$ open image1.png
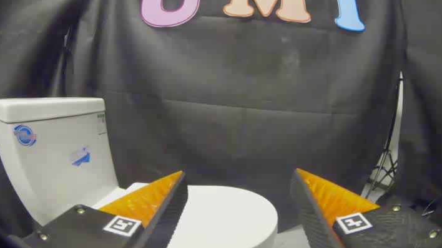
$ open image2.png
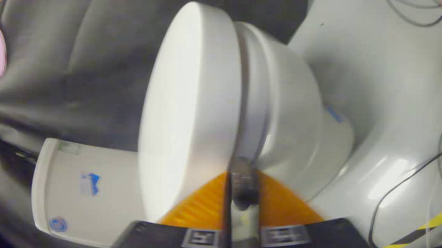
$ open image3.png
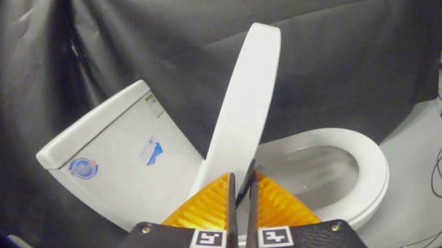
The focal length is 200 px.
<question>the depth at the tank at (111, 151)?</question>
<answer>About 34.1 centimeters.</answer>
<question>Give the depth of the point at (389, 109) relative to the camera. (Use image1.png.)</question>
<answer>About 71.0 centimeters.</answer>
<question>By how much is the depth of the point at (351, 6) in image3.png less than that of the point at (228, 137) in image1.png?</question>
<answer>32.4 centimeters.</answer>
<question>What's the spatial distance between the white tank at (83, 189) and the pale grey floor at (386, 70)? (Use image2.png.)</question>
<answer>About 78.3 centimeters.</answer>
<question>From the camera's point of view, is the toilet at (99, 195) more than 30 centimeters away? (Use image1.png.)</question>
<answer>Yes.</answer>
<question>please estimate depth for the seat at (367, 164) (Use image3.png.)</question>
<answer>About 32.7 centimeters.</answer>
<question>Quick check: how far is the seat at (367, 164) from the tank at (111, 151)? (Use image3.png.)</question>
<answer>About 49.1 centimeters.</answer>
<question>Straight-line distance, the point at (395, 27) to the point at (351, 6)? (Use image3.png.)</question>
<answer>About 19.6 centimeters.</answer>
